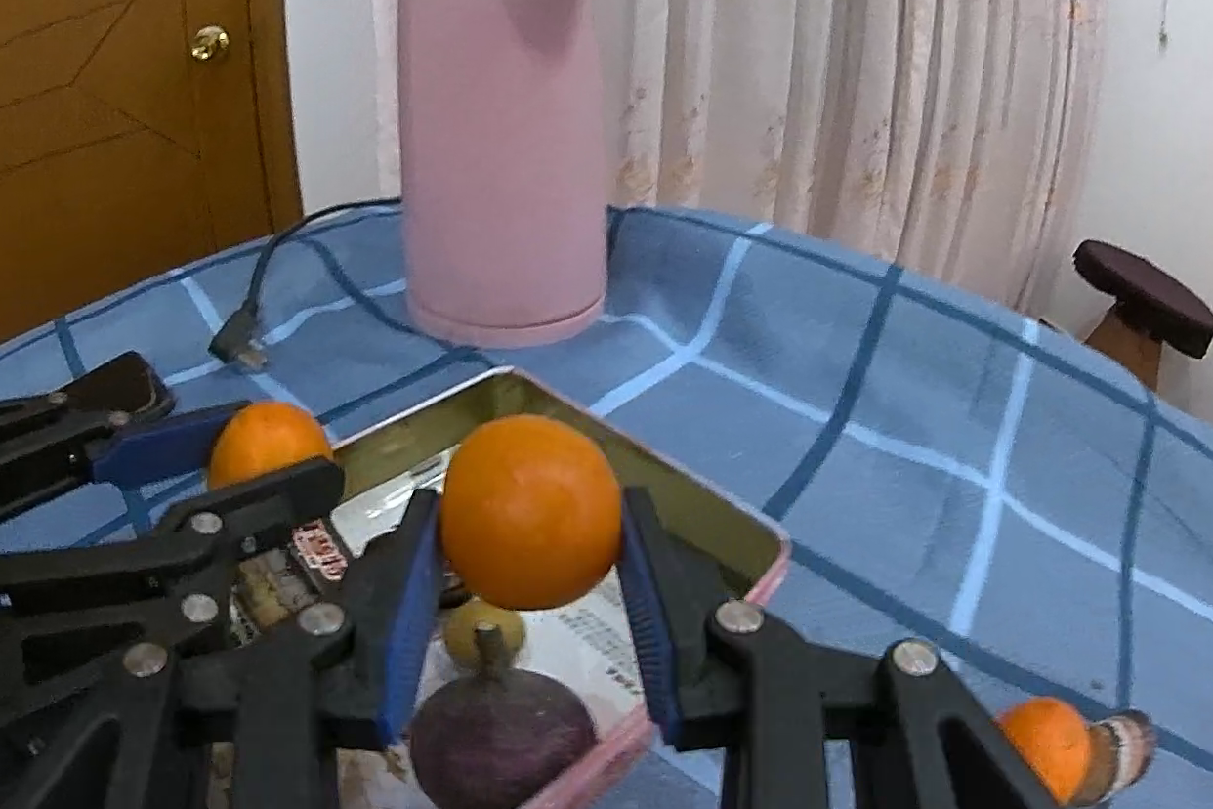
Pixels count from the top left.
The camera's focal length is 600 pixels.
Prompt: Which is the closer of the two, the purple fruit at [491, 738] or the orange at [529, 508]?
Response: the orange

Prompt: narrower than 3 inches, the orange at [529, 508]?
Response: yes

